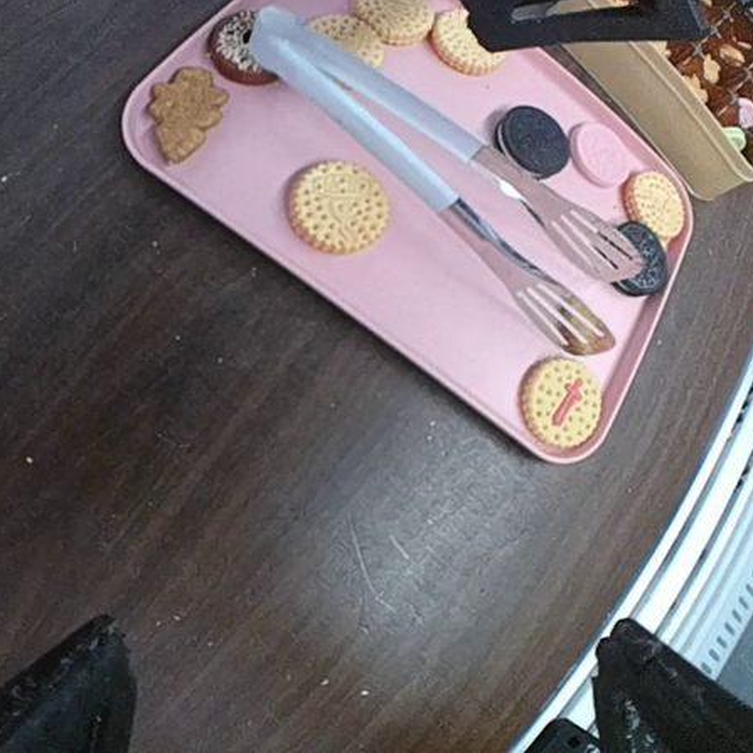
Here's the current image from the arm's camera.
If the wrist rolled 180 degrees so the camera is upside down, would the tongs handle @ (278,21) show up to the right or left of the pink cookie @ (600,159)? right
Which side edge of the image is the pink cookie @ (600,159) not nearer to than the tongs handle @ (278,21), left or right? left
